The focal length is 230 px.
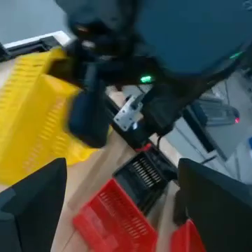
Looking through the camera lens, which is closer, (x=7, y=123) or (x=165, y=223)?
(x=7, y=123)

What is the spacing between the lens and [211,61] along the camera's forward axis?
137mm

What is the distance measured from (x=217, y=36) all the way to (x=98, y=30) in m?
0.083

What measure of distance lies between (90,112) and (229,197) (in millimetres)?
135

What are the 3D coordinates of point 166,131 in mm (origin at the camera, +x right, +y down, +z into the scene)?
(104, 15, 602)

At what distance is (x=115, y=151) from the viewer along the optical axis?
1.962 ft

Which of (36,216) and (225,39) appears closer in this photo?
(36,216)

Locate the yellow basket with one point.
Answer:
(28, 120)

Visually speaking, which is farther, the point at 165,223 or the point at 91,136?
the point at 165,223

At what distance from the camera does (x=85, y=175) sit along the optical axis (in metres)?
0.485

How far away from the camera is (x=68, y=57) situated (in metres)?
0.230

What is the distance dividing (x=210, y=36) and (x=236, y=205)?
9.8 centimetres

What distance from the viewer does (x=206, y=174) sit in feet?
0.292

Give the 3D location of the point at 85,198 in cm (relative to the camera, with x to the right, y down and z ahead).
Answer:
(-8.4, 14.7, 45.1)

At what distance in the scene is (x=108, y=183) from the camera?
448 mm

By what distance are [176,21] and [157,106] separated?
0.433m

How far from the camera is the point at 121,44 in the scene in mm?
181

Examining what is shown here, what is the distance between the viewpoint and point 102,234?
17.03 inches
